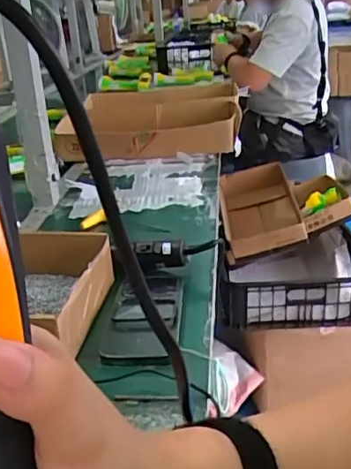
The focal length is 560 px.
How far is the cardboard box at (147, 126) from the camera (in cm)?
131.0
